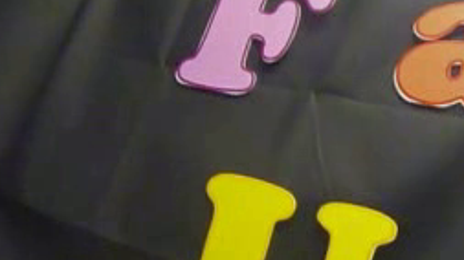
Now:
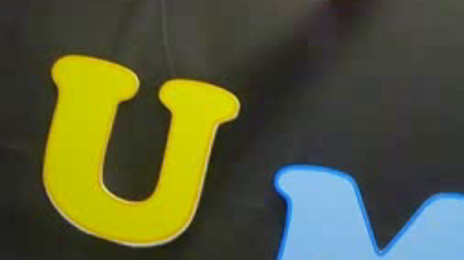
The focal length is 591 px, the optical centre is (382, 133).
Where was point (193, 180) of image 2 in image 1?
out of view
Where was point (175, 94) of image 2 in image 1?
[333, 216]
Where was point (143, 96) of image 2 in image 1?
[301, 216]
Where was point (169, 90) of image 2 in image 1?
[327, 212]
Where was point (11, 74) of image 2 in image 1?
[162, 185]
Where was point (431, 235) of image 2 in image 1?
out of view
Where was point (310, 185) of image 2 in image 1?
out of view
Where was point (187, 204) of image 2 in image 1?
out of view
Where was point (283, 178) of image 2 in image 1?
out of view
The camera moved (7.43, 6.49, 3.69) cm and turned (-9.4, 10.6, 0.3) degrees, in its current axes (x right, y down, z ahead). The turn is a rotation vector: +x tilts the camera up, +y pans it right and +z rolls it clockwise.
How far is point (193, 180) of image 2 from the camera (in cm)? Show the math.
Match in image 1: out of view, so can't triangulate
Depth by eye ≈ 89.3 cm
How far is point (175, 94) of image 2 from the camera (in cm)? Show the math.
Match in image 1: (333, 216)
Lens distortion: too large to triangulate
Depth by eye ≈ 90.5 cm
